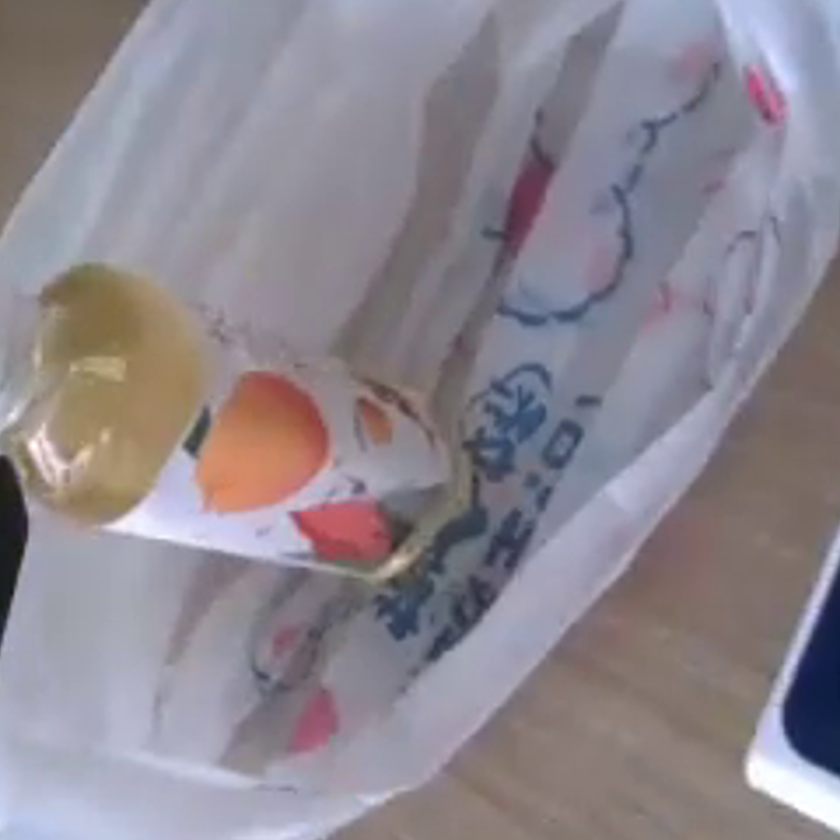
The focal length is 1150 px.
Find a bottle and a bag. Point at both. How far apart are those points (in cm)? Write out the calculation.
Bottle: pixel (194, 442), depth ≈ 29.4 cm
Bag: pixel (453, 145), depth ≈ 40.6 cm
Difference across the image ≈ 13.7 cm
Depth difference = 40.6 − 29.4 = 11.2 cm
Distance = √(difference across the image² + depth difference²) = √(13.7² + 11.2²) = 17.7 cm
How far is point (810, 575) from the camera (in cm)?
32.4
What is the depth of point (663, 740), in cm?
33.8
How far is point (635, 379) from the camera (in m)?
0.365
